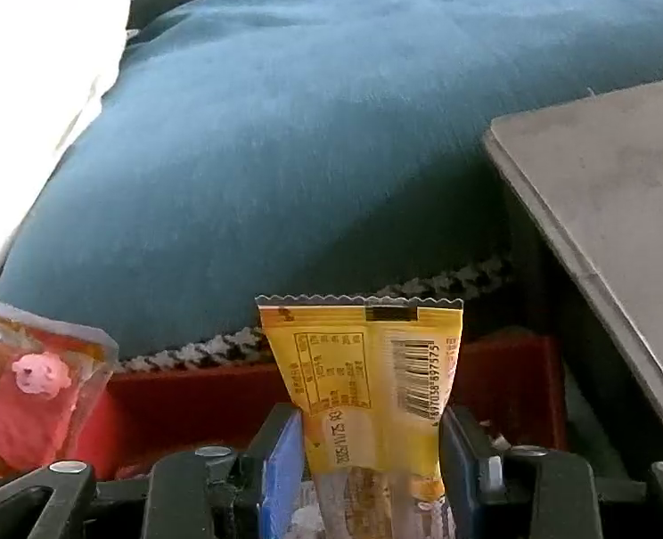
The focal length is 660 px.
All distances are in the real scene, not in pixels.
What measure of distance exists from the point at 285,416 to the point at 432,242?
0.893ft

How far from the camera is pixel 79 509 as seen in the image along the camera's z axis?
79mm

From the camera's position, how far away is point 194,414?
402 mm

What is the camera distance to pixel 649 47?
14.55 inches

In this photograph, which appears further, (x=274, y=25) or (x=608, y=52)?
(x=274, y=25)

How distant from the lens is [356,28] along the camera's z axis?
0.543 metres

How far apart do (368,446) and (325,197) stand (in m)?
0.246

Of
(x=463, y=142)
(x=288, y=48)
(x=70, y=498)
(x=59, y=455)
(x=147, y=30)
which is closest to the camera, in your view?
(x=70, y=498)

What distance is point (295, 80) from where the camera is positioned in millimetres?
457

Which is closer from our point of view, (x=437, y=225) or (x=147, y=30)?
(x=437, y=225)

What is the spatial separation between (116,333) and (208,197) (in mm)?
101

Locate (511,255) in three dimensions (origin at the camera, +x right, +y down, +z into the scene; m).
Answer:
(0.110, -0.009, 0.395)

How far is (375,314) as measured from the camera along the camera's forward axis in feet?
0.418

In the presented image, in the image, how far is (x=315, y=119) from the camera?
39.3 cm

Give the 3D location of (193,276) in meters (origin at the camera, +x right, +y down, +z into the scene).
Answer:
(-0.080, 0.004, 0.381)

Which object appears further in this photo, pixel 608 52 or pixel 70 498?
pixel 608 52

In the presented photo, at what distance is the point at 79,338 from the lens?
9.70 inches

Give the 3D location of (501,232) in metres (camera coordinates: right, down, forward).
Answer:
(0.101, -0.022, 0.387)

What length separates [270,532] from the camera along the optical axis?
95mm

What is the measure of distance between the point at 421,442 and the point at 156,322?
0.916 feet

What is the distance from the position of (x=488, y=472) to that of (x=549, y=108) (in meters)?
0.293

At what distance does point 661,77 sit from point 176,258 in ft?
1.021

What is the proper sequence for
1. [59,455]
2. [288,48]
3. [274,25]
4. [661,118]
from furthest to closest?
[274,25]
[288,48]
[661,118]
[59,455]
